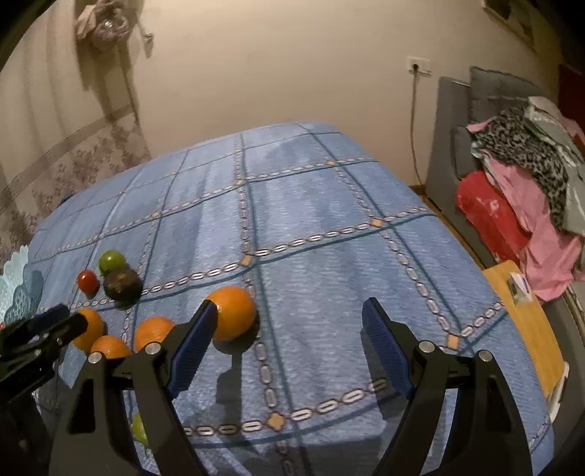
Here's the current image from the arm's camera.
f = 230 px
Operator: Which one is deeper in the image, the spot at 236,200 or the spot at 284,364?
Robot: The spot at 236,200.
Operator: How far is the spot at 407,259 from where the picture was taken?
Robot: 17.0 centimeters.
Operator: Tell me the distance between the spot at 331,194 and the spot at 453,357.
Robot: 20.8 centimeters.
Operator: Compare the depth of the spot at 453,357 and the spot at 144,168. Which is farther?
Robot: The spot at 144,168.
